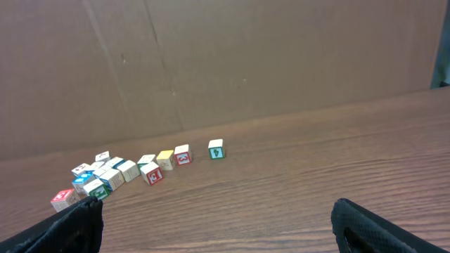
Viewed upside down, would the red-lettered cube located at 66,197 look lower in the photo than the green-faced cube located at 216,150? No.
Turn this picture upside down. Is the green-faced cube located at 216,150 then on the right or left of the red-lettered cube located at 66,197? Left.
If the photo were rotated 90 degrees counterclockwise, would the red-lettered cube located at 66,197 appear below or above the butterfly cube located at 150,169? Below.
